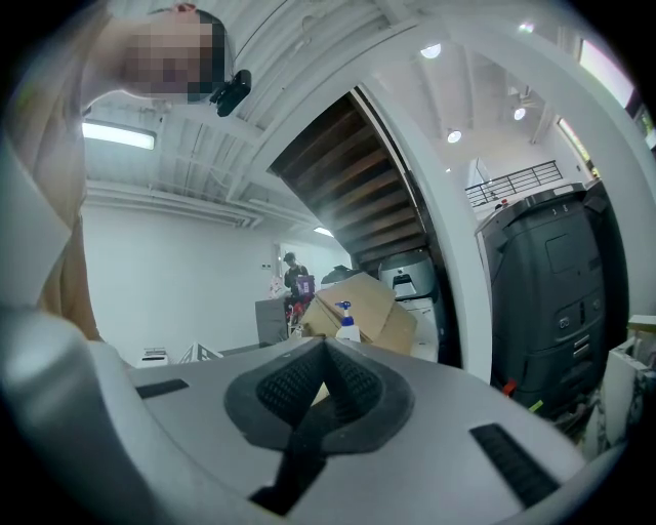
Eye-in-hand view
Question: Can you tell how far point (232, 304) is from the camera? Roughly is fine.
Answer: approx. 231 cm

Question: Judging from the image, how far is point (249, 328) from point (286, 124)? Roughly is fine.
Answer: approx. 291 cm

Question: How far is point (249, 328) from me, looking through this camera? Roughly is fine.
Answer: approx. 238 cm

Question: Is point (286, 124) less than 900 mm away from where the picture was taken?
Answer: nope

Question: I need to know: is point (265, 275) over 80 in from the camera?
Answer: yep

